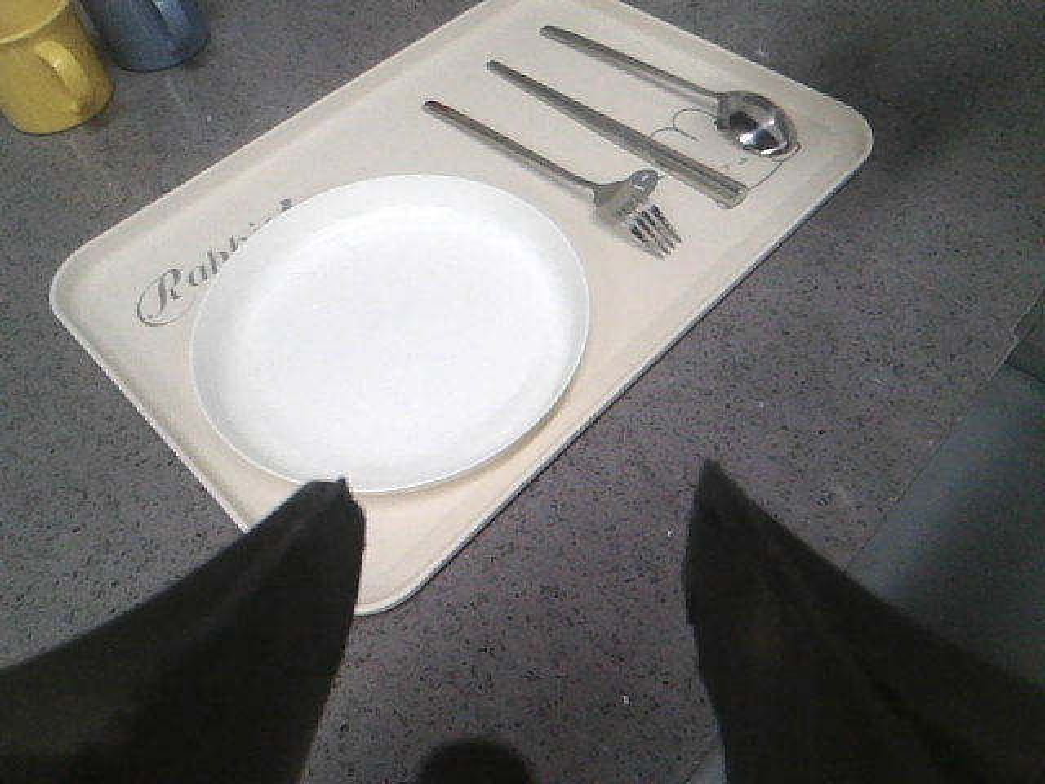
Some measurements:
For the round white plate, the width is eighteen centimetres.
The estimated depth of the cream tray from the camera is thirty-two centimetres.
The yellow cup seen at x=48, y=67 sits forty-six centimetres from the camera.
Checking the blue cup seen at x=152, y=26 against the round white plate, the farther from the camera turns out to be the blue cup.
